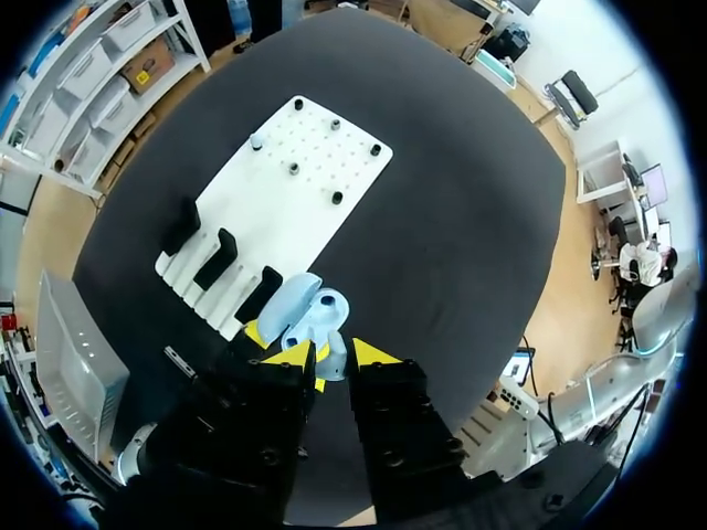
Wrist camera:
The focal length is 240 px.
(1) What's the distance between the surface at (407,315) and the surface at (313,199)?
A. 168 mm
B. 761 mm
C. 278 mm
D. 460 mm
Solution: A. 168 mm
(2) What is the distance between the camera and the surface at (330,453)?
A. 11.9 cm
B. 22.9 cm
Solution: B. 22.9 cm
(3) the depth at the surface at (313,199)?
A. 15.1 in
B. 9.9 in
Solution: B. 9.9 in
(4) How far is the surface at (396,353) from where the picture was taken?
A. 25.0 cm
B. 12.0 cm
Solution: A. 25.0 cm
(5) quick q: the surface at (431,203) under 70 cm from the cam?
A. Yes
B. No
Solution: A. Yes
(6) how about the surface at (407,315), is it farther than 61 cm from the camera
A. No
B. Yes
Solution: A. No
